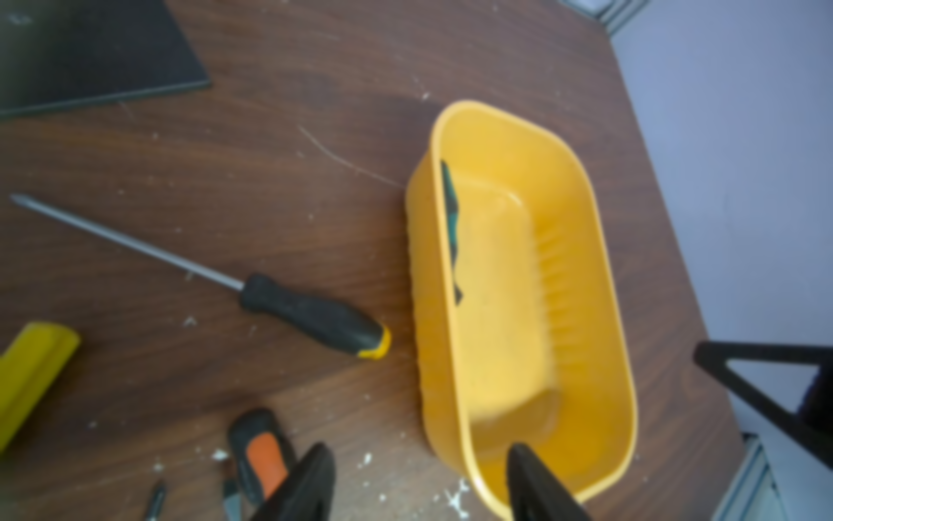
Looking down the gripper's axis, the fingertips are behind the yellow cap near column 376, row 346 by 79mm.
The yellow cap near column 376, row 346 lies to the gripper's left.
